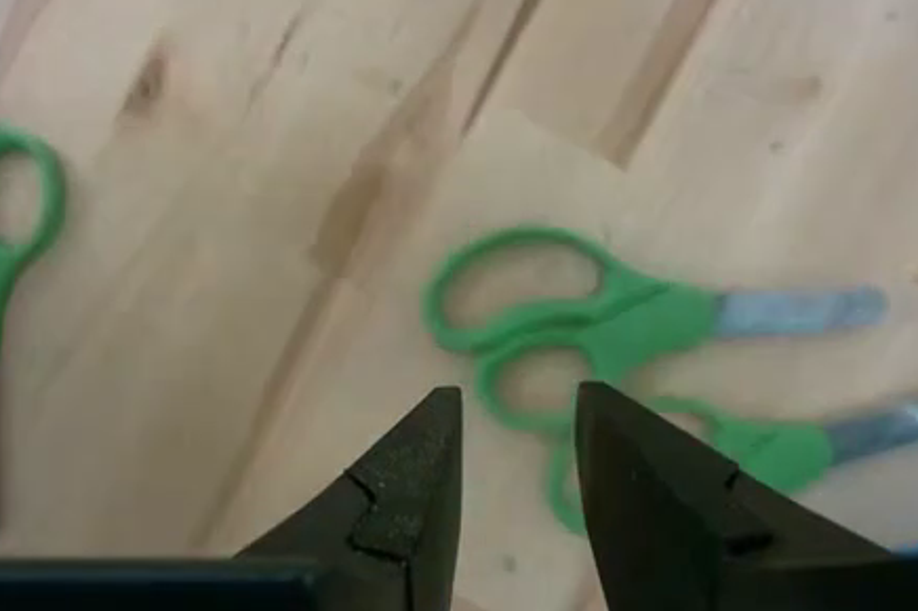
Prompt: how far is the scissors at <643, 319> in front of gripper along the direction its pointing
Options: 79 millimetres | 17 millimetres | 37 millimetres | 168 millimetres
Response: 79 millimetres

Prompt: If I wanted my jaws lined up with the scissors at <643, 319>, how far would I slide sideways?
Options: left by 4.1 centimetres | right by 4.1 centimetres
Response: right by 4.1 centimetres

